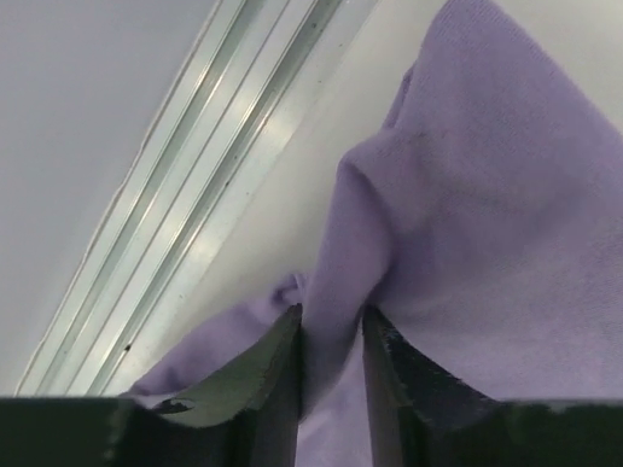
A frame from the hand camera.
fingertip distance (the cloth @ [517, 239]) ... 6.3 centimetres.
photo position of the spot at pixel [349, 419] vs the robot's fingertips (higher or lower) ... Lower.
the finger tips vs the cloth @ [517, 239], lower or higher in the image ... Lower.
